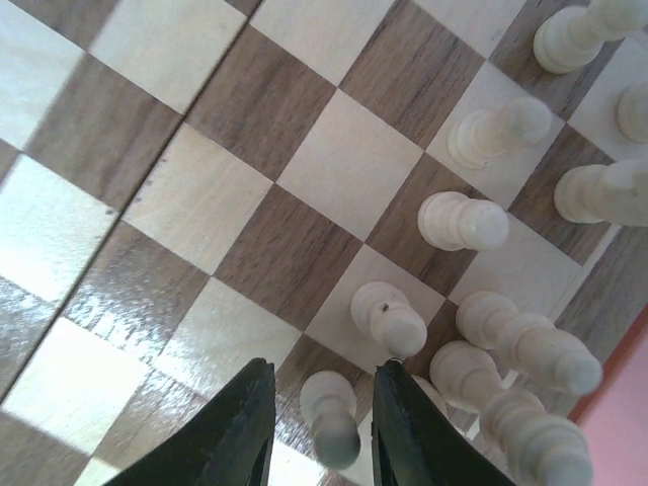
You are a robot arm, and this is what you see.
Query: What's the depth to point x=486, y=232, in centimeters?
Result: 8.6 cm
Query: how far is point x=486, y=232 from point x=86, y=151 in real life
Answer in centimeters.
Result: 10.1 cm
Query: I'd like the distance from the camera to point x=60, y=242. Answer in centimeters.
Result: 10.3 cm
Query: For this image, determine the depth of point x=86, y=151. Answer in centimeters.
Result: 10.2 cm
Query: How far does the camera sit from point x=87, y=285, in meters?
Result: 0.105 m
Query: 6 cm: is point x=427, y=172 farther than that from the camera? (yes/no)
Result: yes
